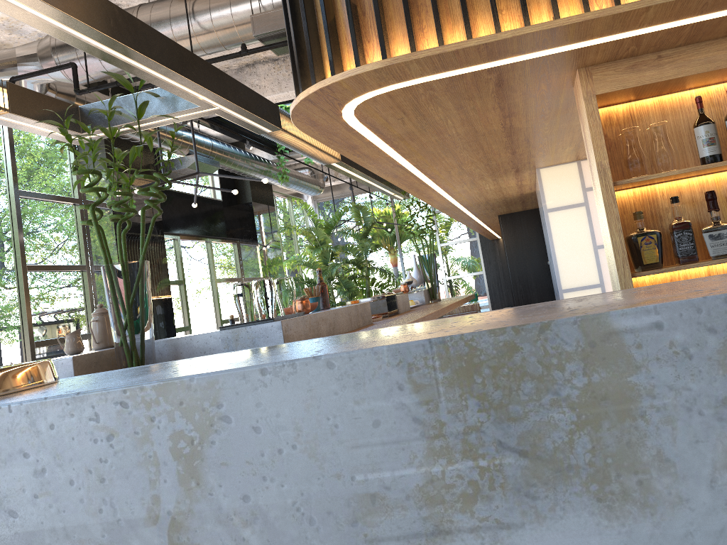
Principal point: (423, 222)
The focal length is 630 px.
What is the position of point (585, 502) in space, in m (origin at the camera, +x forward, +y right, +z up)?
(0.59, 0.15, -0.26)

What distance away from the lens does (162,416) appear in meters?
0.67

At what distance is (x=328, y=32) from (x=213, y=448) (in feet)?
6.33

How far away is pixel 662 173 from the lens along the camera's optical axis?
2546mm

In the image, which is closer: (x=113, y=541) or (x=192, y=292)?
(x=113, y=541)

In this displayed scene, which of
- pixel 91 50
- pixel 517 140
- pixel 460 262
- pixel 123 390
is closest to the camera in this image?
pixel 123 390

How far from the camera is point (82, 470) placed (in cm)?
68

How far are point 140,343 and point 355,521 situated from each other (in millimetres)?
2448

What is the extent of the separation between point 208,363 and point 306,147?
362 cm

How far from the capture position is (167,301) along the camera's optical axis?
8.42m

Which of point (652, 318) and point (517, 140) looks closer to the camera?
point (652, 318)

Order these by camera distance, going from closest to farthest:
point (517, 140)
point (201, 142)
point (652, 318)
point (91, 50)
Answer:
point (652, 318), point (91, 50), point (517, 140), point (201, 142)

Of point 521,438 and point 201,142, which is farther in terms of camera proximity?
point 201,142

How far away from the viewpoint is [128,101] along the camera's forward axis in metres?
3.23

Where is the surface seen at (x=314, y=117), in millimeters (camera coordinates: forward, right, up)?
(2670, -461, 444)

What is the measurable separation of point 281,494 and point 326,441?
0.07 meters

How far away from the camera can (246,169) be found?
10.2 meters

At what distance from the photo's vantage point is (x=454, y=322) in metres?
0.81

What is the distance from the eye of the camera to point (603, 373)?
597 mm

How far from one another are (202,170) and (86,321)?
254cm

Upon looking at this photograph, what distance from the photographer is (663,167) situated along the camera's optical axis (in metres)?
2.55

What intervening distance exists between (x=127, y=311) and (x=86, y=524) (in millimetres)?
2277

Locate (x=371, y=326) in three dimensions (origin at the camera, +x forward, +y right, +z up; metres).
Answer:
(4.03, -0.33, -0.66)
